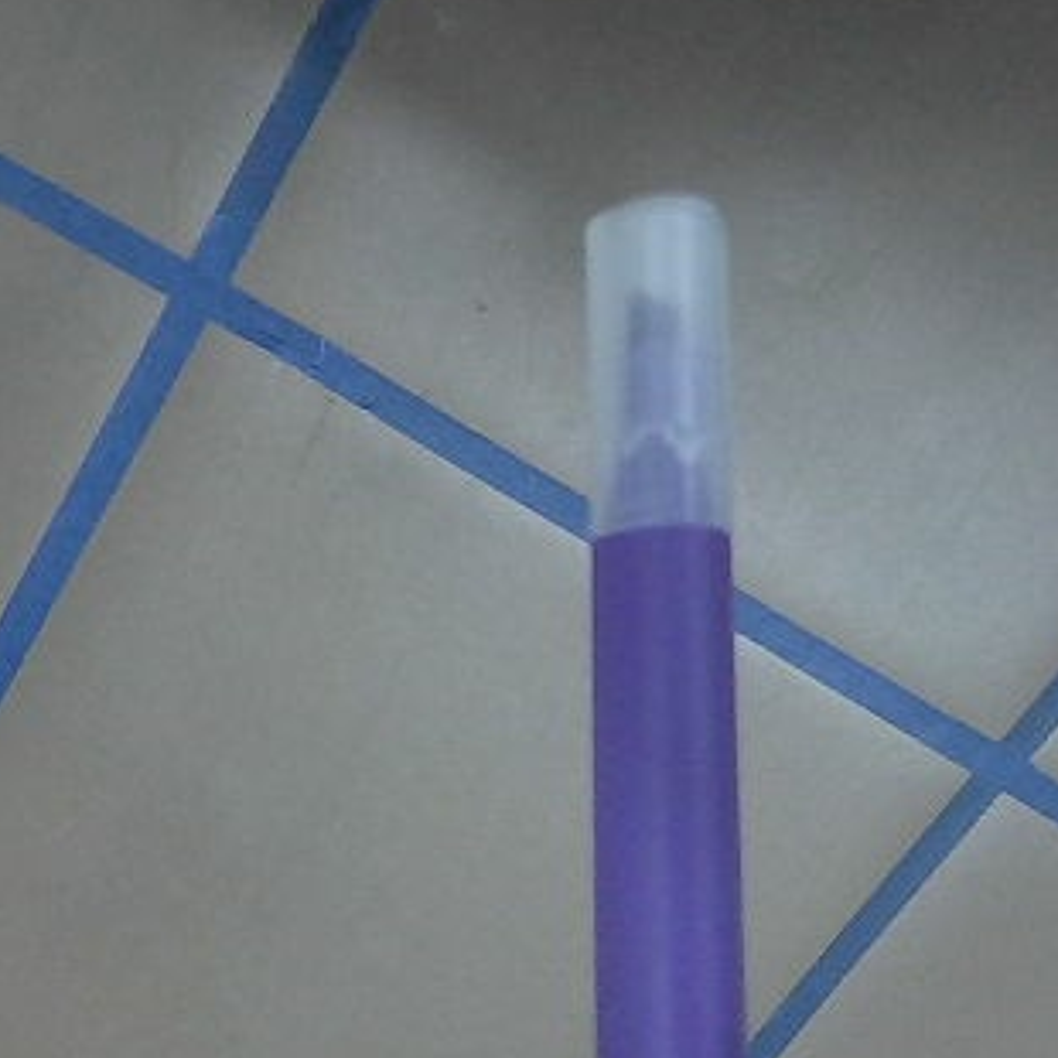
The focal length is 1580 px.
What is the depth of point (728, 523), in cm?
17.2
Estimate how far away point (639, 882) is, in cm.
16.0
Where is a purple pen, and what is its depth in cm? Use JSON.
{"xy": [667, 752], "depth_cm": 16.2}
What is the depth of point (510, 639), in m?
0.40
